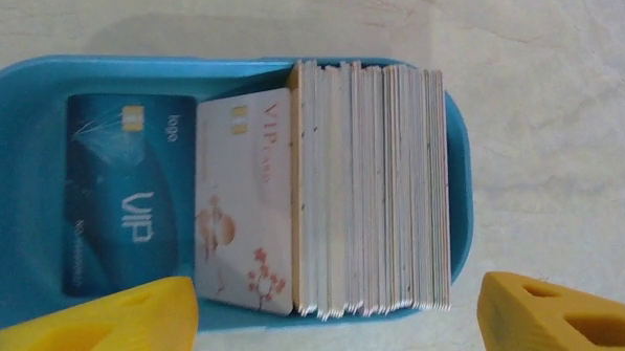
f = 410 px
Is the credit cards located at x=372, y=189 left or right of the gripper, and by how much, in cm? right by 1.3
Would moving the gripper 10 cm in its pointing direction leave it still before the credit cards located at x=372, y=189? No.
